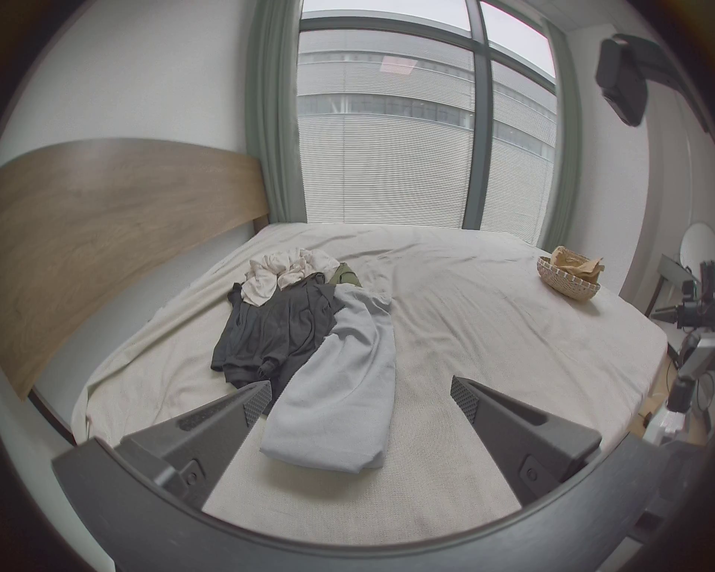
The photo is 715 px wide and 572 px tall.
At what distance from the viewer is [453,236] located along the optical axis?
1.102 metres

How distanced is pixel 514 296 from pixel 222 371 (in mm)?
740

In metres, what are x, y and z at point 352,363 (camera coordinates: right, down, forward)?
(-0.006, 0.111, 0.266)

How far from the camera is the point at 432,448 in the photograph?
0.183m

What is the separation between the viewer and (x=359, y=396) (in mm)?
213

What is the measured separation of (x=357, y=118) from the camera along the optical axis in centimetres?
109.9

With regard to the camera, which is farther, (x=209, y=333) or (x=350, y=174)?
(x=350, y=174)

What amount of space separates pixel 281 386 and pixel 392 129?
160.0cm

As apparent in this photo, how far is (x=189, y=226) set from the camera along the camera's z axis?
1.755 ft

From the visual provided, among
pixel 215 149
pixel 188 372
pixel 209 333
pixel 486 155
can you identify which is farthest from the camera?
pixel 486 155

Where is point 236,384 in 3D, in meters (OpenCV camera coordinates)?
(-0.166, 0.135, 0.223)

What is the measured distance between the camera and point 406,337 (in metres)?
0.362

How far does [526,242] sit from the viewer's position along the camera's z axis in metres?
1.135

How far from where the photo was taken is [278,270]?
0.482 m

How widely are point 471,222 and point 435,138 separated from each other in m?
0.725

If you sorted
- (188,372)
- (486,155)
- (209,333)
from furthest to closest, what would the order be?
(486,155) → (209,333) → (188,372)

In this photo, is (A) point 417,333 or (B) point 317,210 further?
(B) point 317,210

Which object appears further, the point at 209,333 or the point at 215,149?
the point at 215,149

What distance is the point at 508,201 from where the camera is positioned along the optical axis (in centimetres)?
128.9

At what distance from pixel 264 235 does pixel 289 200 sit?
0.413 meters

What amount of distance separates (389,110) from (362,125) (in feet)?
0.778

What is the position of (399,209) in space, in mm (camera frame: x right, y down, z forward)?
(329, -595, 1401)

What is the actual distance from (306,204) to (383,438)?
1.481 m
